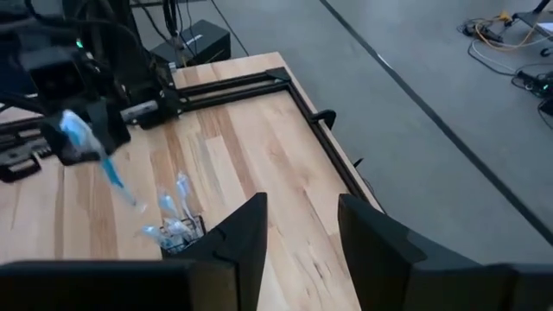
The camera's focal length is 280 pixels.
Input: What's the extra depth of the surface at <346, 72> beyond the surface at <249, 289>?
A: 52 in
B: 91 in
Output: B
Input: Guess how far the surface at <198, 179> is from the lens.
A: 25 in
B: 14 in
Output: A
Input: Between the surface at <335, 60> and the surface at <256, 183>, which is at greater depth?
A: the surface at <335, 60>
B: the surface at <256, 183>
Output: A
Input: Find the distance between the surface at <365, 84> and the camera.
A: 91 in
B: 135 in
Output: A
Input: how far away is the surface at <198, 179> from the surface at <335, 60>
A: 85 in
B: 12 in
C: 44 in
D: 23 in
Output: A
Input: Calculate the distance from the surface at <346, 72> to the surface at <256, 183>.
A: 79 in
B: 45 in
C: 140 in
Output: A
